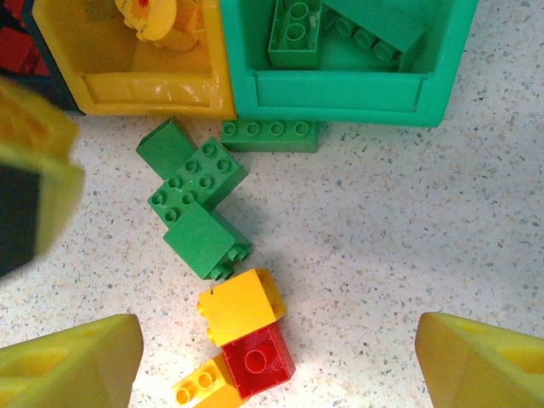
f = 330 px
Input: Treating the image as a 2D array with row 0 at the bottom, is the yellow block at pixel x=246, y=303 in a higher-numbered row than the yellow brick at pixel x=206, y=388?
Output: yes
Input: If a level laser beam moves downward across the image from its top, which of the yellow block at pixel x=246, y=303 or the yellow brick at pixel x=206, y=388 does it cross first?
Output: the yellow block
